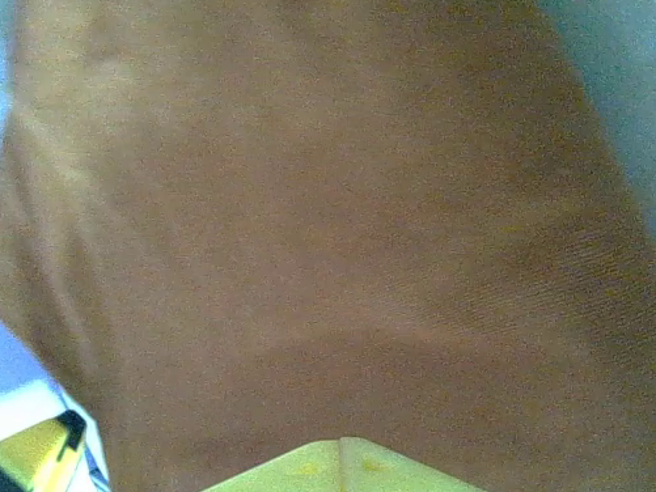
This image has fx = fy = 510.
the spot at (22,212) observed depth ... 0.25m
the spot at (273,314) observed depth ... 0.16m
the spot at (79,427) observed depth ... 0.34m
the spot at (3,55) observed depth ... 0.33m
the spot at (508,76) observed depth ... 0.09m
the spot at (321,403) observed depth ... 0.17m
